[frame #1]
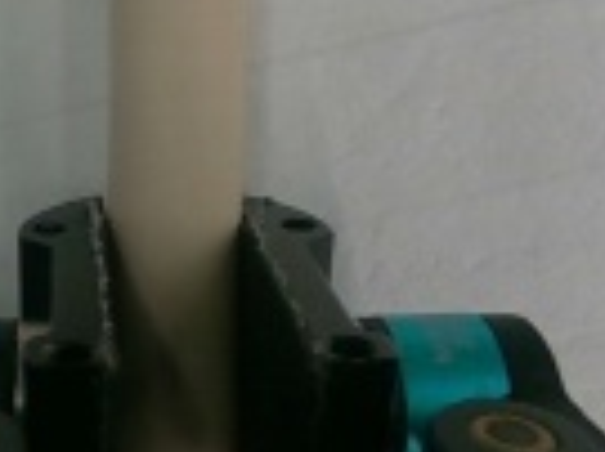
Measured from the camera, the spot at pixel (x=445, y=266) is 0.115m away.
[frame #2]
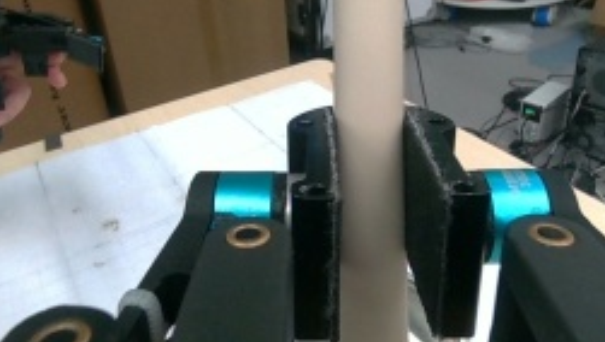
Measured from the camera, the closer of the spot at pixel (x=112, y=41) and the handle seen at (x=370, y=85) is the handle seen at (x=370, y=85).
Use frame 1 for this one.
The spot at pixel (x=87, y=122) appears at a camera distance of 0.105m.
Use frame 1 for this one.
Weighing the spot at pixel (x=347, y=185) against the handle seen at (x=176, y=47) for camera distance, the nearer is the handle seen at (x=176, y=47).
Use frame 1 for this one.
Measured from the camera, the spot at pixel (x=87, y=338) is 0.070m away.
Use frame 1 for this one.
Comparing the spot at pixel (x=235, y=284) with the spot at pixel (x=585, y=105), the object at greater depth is the spot at pixel (x=585, y=105).
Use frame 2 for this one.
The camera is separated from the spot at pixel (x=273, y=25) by 2.137m.
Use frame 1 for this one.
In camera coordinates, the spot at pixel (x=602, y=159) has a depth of 0.119m.
